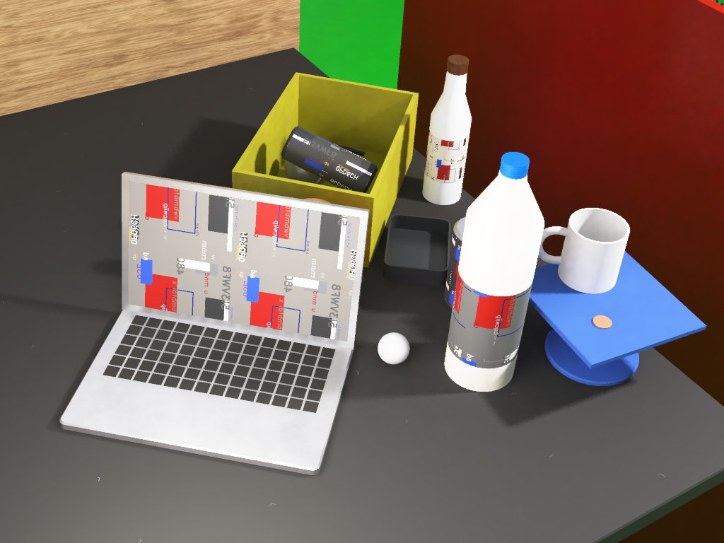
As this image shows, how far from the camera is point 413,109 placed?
1563 mm

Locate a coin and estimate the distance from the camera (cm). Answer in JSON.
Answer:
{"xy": [602, 322], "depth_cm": 122.0}

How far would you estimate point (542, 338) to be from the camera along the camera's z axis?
133.3cm

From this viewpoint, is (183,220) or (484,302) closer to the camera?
(484,302)

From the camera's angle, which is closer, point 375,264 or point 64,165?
point 375,264

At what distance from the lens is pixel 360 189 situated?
1.442m

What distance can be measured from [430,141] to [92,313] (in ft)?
1.800

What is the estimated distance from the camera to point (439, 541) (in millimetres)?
1075

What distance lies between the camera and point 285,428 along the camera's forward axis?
1.170 meters

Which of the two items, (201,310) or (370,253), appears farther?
(370,253)

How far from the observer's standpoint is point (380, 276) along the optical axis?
1.415 m

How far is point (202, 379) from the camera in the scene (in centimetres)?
122.3

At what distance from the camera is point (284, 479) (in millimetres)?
1127

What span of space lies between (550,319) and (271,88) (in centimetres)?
80.6

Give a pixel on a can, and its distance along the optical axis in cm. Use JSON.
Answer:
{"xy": [328, 160], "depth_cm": 143.5}

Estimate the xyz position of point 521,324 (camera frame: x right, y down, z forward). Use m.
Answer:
(0.190, 0.064, 1.206)

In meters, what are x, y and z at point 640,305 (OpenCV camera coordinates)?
(0.344, 0.042, 1.252)

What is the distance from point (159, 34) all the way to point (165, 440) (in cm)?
87.4

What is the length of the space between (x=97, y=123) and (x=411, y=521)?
929 mm
